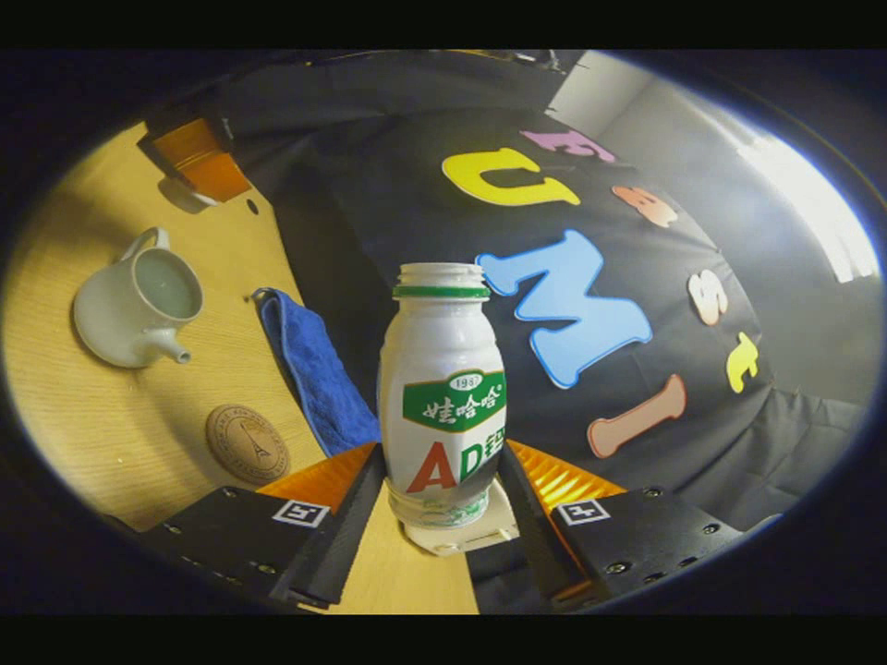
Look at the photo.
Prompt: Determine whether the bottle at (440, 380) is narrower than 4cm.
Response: No.

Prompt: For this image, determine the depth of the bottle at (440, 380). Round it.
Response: Roughly 10cm from the viewpoint.

